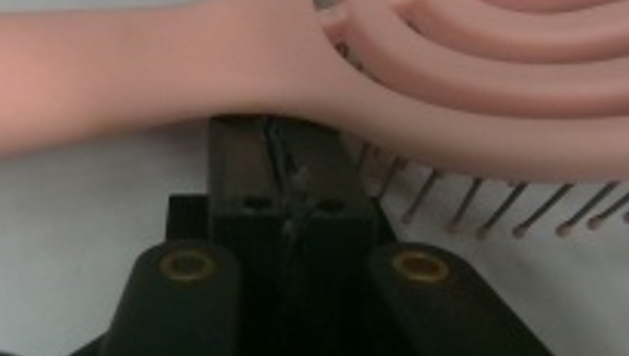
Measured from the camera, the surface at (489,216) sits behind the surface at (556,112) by 0.03 m.
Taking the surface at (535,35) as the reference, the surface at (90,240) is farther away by 0.02 m.
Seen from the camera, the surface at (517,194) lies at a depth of 0.11 m.
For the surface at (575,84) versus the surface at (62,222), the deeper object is the surface at (62,222).
